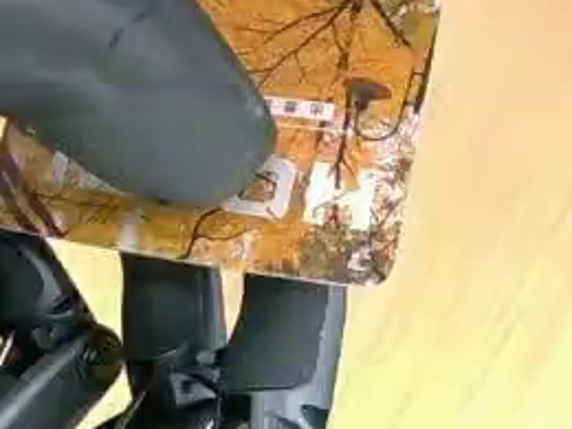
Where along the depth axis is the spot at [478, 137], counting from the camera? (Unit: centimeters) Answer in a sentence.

The spot at [478, 137] has a depth from the camera of 37cm.

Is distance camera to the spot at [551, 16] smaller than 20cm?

nope

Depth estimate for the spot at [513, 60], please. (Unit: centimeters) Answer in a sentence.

Measured from the camera, the spot at [513, 60] is 37cm away.

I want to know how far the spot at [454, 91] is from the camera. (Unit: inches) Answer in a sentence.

From the lens, the spot at [454, 91] is about 14in away.

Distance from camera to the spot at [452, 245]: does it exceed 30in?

nope

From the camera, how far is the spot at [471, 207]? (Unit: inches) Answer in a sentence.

Relative to the camera, the spot at [471, 207] sits at a depth of 15in.

